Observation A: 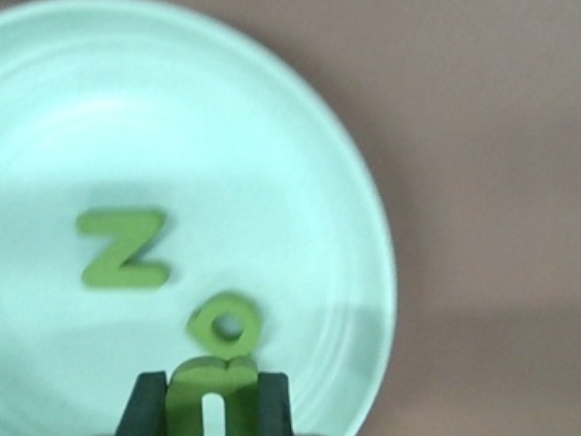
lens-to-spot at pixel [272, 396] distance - 145 mm
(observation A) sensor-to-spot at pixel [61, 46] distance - 210 mm
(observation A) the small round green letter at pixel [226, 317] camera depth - 234 mm
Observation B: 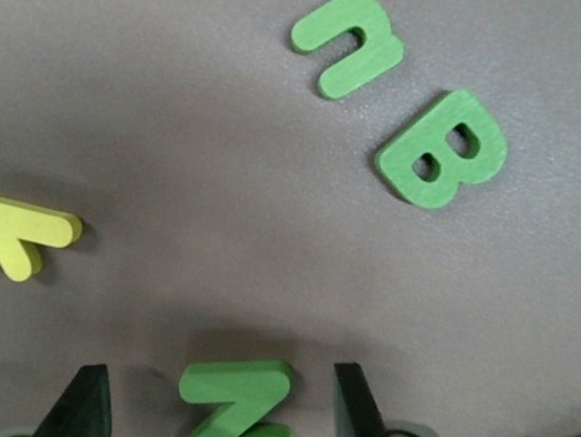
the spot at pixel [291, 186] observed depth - 155 mm
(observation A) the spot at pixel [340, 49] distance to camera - 218 mm
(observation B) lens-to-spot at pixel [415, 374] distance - 166 mm
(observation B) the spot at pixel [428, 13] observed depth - 148 mm
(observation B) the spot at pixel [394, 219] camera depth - 158 mm
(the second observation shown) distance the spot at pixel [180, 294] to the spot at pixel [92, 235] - 30 mm
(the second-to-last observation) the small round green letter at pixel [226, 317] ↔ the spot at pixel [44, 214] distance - 81 mm
